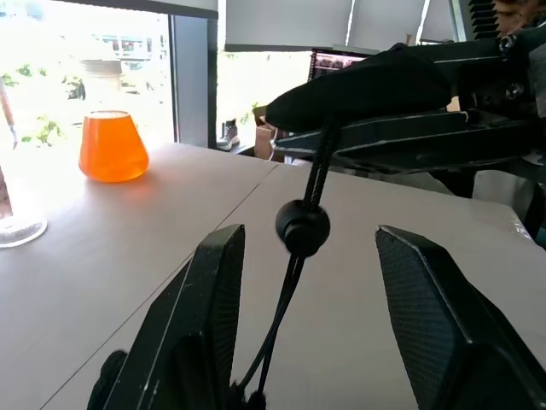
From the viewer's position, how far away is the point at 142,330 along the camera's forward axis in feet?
0.208

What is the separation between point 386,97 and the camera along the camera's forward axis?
0.102 m

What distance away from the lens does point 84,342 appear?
9.93 inches

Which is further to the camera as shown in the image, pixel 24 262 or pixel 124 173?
pixel 124 173

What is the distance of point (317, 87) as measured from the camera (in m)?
0.106

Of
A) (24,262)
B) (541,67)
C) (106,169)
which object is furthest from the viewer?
(106,169)

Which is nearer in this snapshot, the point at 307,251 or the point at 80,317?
the point at 307,251

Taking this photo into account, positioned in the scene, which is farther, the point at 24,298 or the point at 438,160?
the point at 24,298

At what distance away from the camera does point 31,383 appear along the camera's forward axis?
221 mm

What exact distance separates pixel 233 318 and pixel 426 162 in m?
0.071

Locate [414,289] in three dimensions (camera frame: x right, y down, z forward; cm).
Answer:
(3.2, 1.8, 7.5)

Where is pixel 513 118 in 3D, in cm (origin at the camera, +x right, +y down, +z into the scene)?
(7.6, -2.8, 10.5)

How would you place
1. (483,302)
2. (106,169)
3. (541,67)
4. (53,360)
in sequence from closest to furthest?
1. (483,302)
2. (541,67)
3. (53,360)
4. (106,169)

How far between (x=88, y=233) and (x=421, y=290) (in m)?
0.390

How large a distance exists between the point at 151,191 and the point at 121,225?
0.321 feet

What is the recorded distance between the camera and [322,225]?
9.7 cm

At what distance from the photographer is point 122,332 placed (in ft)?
0.859

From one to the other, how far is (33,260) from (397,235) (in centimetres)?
36.5

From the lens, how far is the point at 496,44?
0.347 feet

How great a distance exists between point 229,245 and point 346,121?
5.5cm

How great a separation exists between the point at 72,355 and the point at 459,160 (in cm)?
27.3

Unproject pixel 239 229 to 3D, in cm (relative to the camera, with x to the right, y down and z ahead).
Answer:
(-1.0, 0.7, 10.3)

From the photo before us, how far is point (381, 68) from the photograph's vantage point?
0.102 meters
